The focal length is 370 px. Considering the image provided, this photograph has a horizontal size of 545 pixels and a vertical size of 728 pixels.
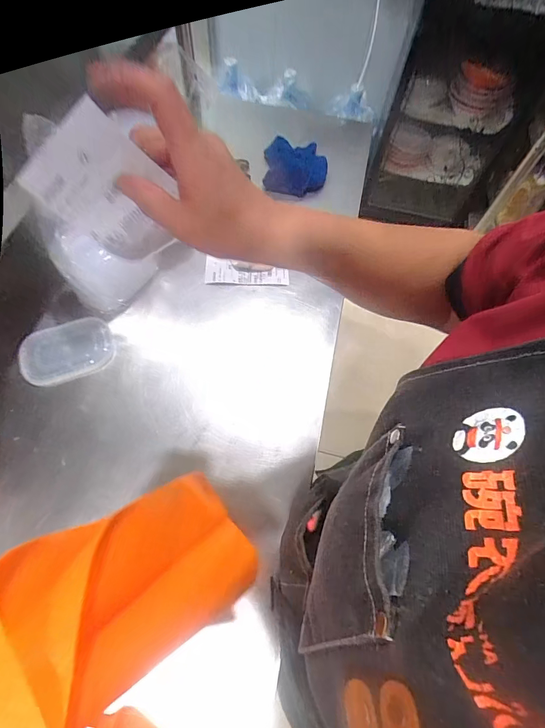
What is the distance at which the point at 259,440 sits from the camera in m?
0.551

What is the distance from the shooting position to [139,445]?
54.4 centimetres

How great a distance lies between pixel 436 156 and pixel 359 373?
0.909m

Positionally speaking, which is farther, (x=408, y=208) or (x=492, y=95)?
(x=408, y=208)

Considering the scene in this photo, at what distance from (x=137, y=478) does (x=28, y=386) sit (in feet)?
0.738

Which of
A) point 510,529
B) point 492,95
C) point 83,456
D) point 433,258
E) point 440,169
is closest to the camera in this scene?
point 510,529

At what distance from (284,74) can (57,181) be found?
1064mm

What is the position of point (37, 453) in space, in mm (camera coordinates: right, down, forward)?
(-336, 128, 529)

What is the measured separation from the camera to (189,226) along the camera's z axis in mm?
250

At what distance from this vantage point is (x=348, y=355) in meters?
1.255

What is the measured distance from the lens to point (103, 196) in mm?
260

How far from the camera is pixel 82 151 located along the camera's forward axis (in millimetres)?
238

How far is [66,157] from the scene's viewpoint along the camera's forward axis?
9.46 inches

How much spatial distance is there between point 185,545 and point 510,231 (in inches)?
14.52

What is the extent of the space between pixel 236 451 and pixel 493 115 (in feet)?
4.715

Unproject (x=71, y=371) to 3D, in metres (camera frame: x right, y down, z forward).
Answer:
(-0.316, 0.012, 0.581)

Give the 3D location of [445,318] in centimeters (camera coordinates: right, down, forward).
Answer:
(16.7, -4.3, 35.6)

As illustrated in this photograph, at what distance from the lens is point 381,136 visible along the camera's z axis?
128.0cm

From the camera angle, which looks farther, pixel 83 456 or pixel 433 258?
pixel 83 456

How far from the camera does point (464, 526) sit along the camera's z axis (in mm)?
154

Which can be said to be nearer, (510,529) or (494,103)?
(510,529)

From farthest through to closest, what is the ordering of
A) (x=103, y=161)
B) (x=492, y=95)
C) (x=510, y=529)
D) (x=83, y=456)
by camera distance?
(x=492, y=95), (x=83, y=456), (x=103, y=161), (x=510, y=529)

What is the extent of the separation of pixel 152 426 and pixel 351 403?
0.879m
